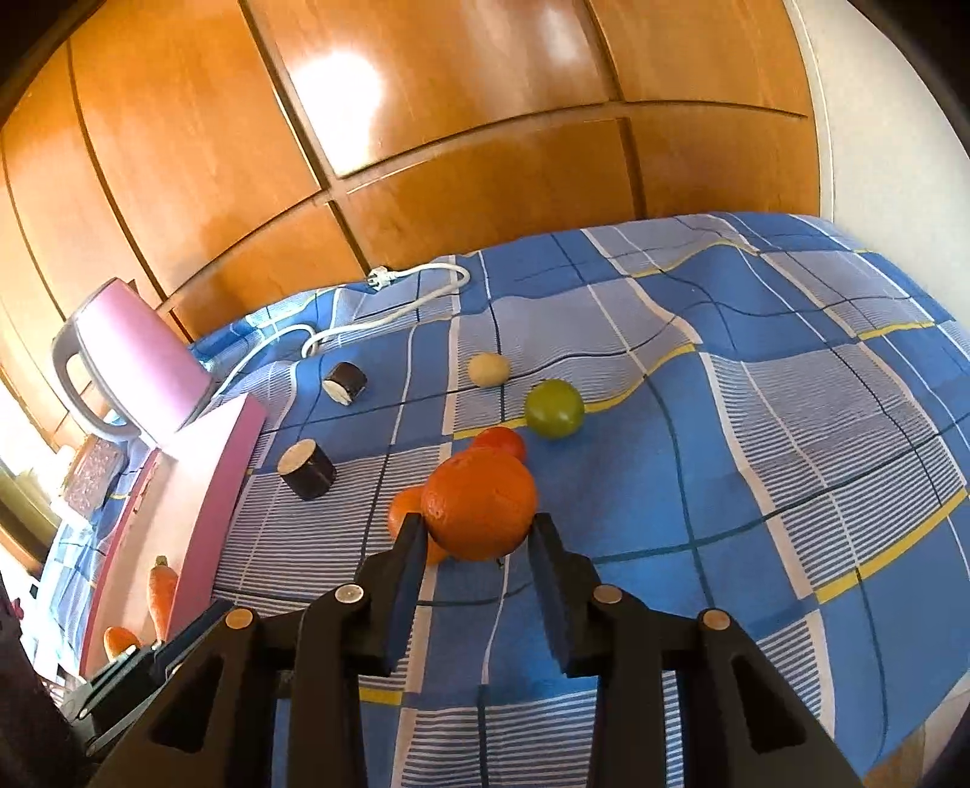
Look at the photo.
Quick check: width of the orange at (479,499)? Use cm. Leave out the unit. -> 3.6
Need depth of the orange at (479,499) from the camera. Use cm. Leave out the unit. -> 10.7
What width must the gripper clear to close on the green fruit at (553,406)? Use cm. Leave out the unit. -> 3.2
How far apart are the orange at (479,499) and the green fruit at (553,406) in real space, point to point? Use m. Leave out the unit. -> 0.100
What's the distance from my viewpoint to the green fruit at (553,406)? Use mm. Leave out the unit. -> 194
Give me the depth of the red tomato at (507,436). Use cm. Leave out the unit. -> 19.3
